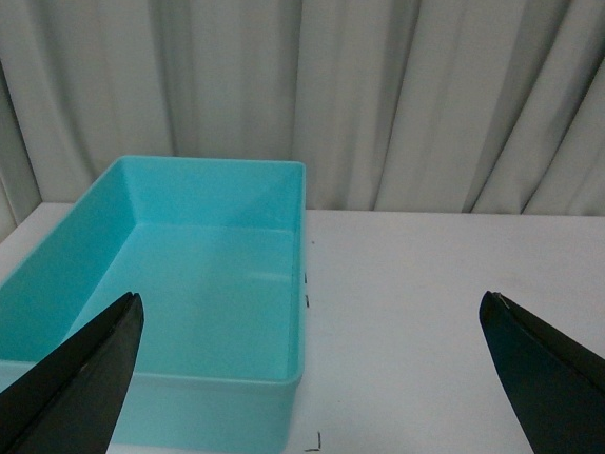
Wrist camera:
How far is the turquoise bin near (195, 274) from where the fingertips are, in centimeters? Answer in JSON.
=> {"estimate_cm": 40.6}
